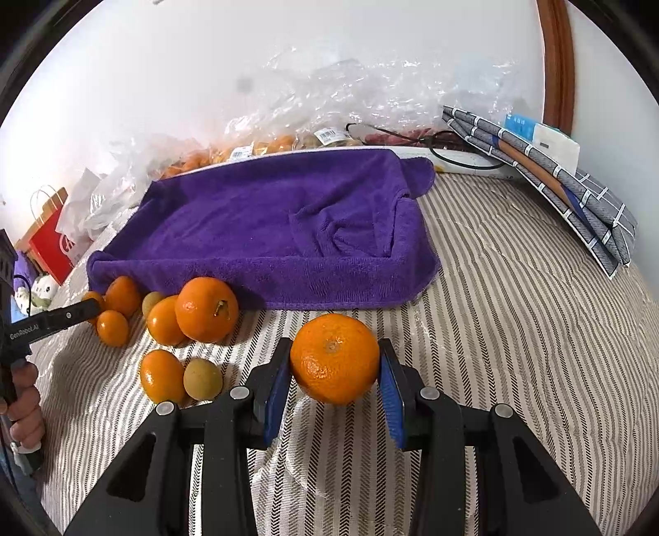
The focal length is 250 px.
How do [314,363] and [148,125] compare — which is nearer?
[314,363]

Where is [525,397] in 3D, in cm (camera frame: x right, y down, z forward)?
(10.7, 6.6, 10.1)

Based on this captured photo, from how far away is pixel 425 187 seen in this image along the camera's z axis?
0.259 m

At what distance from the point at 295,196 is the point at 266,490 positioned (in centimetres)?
26.3

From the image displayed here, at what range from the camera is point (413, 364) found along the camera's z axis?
130 millimetres

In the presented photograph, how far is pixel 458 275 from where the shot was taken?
17.2 centimetres

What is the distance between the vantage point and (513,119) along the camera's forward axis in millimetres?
283

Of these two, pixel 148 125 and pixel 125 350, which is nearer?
pixel 125 350

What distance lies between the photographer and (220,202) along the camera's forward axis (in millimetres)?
292

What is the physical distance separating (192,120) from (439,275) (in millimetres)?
562

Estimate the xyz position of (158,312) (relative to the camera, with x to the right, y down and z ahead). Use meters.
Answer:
(-0.119, 0.022, 0.141)

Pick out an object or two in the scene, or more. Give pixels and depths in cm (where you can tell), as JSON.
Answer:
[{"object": "red paper bag", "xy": [54, 243]}, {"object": "purple towel-lined tray", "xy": [288, 231], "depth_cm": 22.2}, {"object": "folded grey checked cloth", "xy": [577, 198]}, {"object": "round mandarin", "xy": [334, 365], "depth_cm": 9.5}]

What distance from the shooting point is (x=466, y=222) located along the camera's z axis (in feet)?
0.711

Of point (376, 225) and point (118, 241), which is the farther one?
point (118, 241)

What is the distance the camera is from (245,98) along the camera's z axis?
1.236 feet

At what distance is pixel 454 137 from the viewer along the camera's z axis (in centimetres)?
29.5

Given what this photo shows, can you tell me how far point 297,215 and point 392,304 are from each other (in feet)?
0.423

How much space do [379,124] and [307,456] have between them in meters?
0.382
